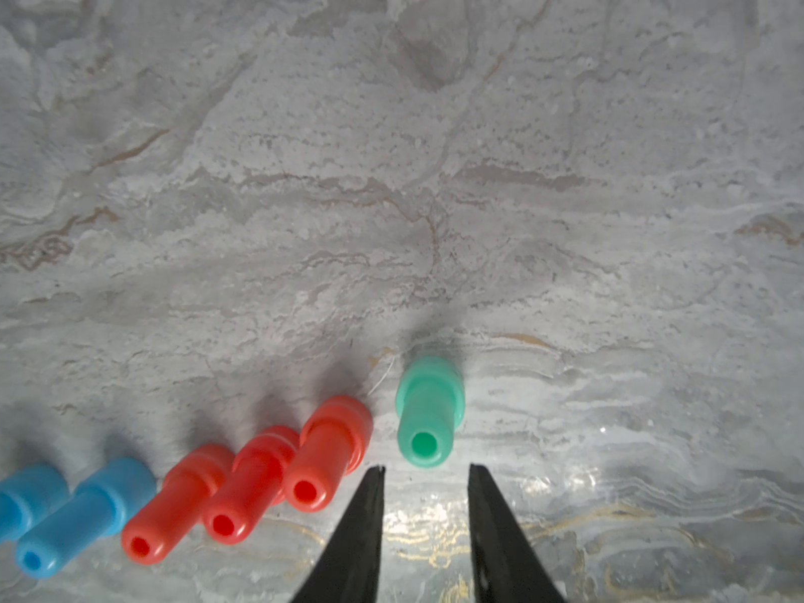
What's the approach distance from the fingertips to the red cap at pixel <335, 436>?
2.6 cm.
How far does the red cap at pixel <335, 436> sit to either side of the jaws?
Left: 3.5 cm.
